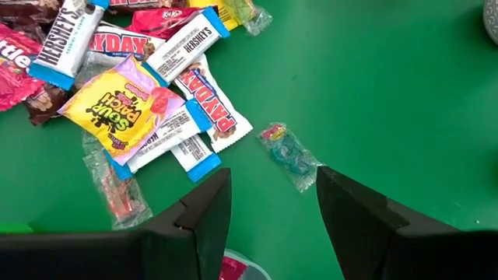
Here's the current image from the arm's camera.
Operator question: how far should I jog the arm left/right and up/down to center on the red wrapper located at (x=158, y=22)? Reply in plain English.
Jog 98 millimeters to the left and 75 millimeters up.

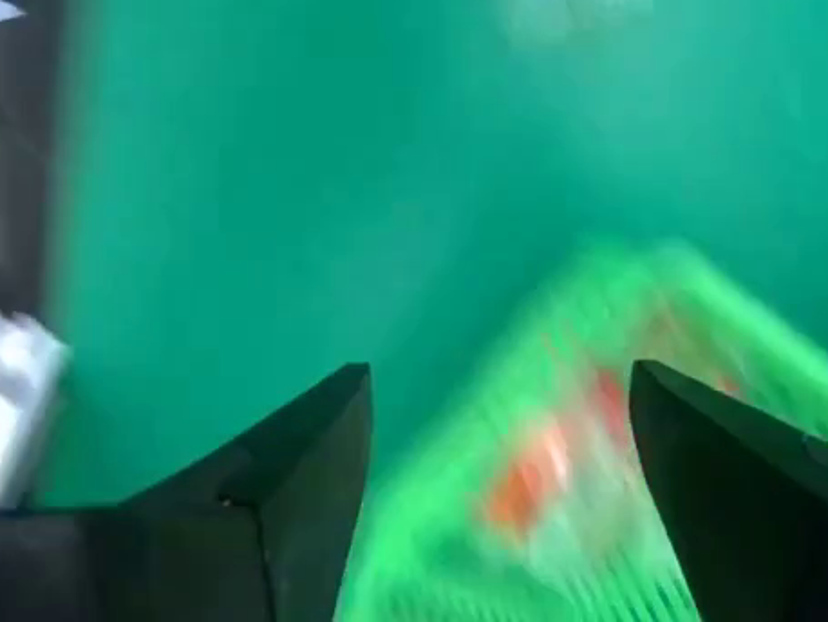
Operator question: how far should I jog the arm left/right and up/down to center on the green basket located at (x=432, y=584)? Reply in plain English.
Jog 17 millimeters to the left and 118 millimeters down.

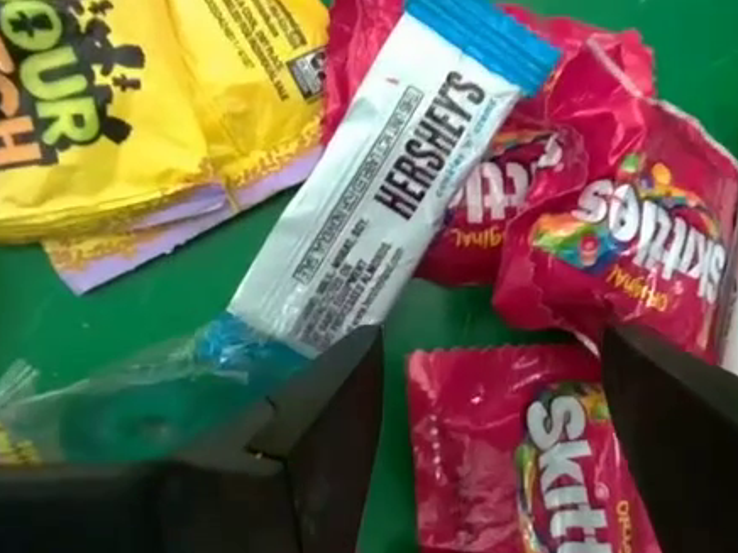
Operator question: how far should I jog the arm left/right and up/down to center on the yellow-wrapped sweet located at (x=53, y=137)? Reply in plain English.
Jog 85 millimeters to the left and 41 millimeters up.

